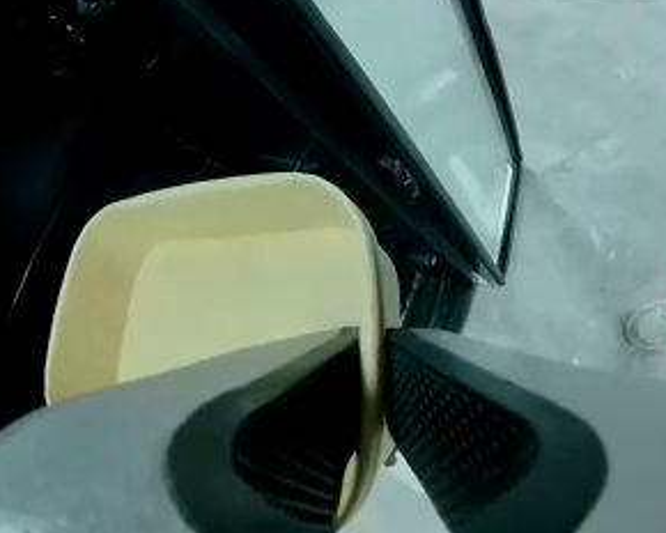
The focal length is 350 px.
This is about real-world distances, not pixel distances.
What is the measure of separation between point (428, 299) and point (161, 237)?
2.409 feet

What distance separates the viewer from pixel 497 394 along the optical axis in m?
0.07

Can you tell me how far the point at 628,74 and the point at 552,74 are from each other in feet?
0.82

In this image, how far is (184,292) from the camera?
0.18 meters

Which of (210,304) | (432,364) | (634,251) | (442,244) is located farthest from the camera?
(634,251)

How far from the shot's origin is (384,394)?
0.12m

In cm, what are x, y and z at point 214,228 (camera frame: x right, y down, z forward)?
(-5.9, -1.7, 17.1)

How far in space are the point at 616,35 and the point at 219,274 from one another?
54.52 inches

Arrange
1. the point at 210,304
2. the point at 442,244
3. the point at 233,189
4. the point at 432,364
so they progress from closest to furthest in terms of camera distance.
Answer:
the point at 432,364 < the point at 233,189 < the point at 210,304 < the point at 442,244

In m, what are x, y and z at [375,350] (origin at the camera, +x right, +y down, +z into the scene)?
(0.013, 0.027, 0.113)

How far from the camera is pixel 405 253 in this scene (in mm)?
723

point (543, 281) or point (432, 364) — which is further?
point (543, 281)

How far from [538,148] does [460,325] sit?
1.840 feet

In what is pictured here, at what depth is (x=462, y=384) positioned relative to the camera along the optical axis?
8.0 centimetres

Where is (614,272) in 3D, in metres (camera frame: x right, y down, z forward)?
(0.676, 0.053, 0.710)

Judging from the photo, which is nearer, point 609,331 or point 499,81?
point 499,81

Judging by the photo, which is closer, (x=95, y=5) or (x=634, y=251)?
(x=95, y=5)

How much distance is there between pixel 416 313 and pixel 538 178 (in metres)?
0.51

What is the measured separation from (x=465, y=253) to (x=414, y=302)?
254mm

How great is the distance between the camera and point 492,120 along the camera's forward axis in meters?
0.69

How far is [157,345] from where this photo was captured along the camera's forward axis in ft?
0.61

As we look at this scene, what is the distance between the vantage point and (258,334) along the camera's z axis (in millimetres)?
167

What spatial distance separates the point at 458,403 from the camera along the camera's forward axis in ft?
0.27
